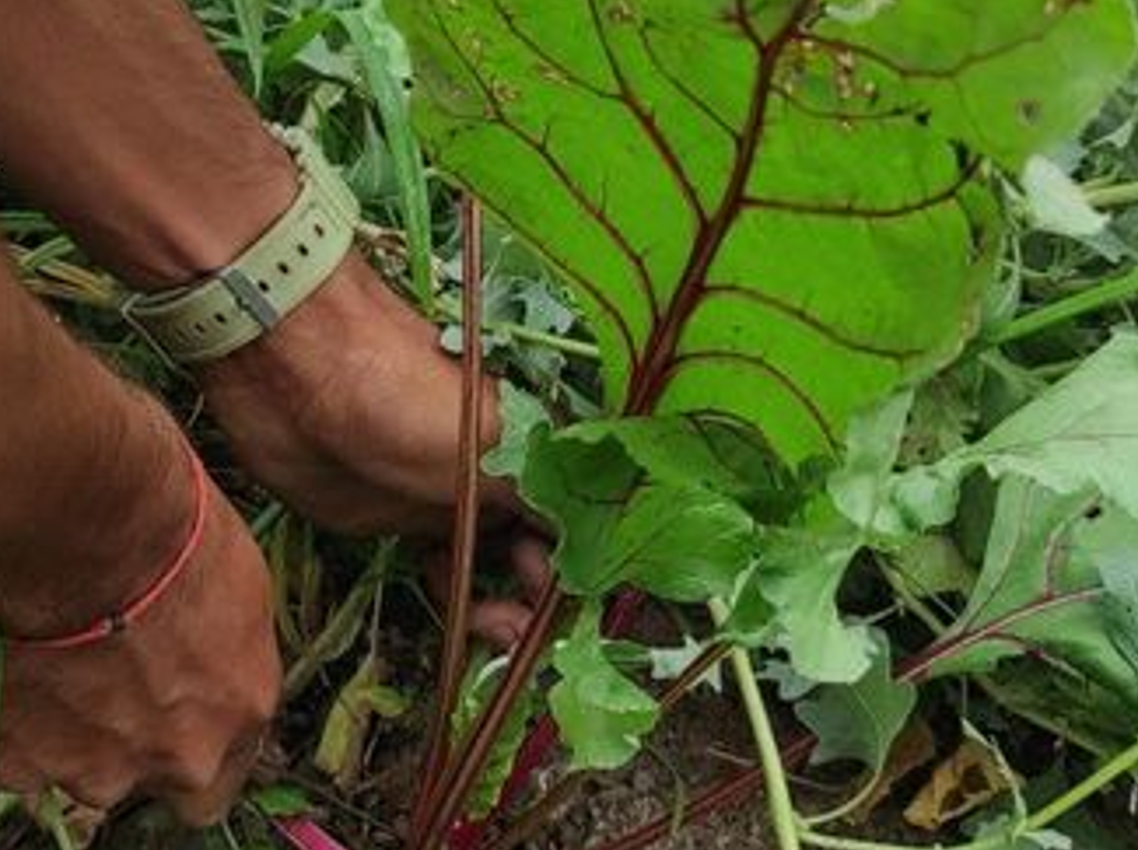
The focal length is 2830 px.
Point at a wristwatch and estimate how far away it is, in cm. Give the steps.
Pixel: (257, 271)
Edge pixels: (166, 355), (351, 190)
Size in pixels = √((351 - 166)² + (355 - 190)²) = 248 px
Real size ≈ 6.8 cm
Depth = focal length · real size / size in pixels = 2830 · 6.8 / 248 = 77.6 cm
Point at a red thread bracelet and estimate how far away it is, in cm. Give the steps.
Pixel: (155, 585)
Edge pixels: (61, 648), (211, 477)
Size in pixels = √((211 - 61)² + (648 - 477)²) = 227 px
Real size ≈ 5.7 cm
Depth = focal length · real size / size in pixels = 2830 · 5.7 / 227 = 71.1 cm
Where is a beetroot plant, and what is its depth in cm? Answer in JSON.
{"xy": [649, 117], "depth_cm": 58.9}
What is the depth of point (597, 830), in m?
0.772
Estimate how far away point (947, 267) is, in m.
0.551
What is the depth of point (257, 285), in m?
0.773
